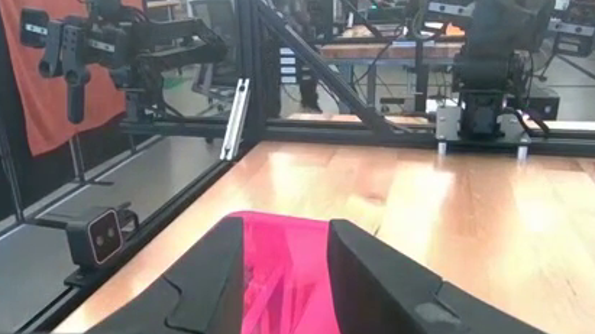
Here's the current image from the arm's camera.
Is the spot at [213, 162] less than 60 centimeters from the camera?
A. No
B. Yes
A
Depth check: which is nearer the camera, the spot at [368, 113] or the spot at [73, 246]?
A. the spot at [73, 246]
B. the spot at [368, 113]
A
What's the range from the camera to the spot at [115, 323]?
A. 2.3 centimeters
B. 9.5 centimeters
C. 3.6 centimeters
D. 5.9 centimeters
D
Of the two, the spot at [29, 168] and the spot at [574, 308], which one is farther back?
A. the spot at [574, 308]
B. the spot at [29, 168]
B
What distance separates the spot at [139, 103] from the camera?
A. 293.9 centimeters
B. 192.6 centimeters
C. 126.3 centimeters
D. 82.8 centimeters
D
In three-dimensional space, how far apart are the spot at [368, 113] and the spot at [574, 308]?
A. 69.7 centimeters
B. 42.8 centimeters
B
